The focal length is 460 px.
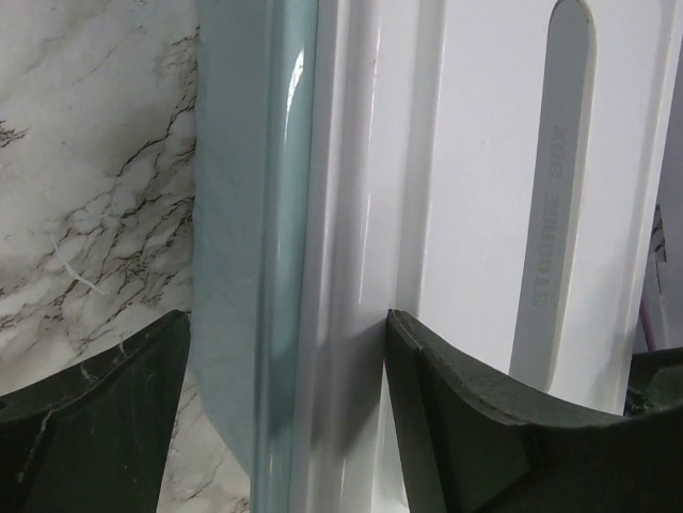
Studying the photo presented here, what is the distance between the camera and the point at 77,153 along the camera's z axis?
0.225 m

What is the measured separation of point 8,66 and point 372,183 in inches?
7.50

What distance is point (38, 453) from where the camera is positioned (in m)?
0.061

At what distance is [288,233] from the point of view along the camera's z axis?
12.7 centimetres

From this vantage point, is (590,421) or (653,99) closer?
(590,421)

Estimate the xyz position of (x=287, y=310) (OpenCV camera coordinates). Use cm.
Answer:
(-1.5, 1.5, 13.0)

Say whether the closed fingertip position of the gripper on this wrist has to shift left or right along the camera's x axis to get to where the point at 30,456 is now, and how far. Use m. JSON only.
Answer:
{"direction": "left", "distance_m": 0.025}

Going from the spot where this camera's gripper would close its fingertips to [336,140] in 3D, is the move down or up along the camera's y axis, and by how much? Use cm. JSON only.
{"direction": "up", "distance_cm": 5.2}

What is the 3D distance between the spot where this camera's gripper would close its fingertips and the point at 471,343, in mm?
75

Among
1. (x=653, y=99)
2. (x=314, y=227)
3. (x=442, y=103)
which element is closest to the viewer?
(x=314, y=227)

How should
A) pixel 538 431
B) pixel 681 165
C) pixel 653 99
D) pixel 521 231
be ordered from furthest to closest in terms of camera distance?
1. pixel 681 165
2. pixel 653 99
3. pixel 521 231
4. pixel 538 431

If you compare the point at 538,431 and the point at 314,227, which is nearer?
the point at 538,431

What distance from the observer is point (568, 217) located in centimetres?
21.0

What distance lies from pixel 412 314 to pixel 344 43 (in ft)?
0.275

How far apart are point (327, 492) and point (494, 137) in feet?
0.442

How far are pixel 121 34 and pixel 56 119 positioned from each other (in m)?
0.056

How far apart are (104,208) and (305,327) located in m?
0.161

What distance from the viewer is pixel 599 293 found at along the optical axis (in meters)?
0.232

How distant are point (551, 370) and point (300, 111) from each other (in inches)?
6.57

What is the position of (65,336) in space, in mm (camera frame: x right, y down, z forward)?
(-144, 42, 230)

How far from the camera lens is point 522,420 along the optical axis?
0.063 meters

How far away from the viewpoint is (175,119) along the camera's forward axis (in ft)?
0.830

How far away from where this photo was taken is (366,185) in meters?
0.131

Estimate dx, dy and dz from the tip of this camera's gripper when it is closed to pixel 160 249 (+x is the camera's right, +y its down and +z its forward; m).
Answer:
(-0.086, -0.024, 0.108)

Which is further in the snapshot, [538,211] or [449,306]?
[538,211]

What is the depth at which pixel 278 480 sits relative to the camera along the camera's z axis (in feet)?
0.441

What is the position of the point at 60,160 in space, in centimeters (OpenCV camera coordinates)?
(-14.0, -4.8, 22.1)
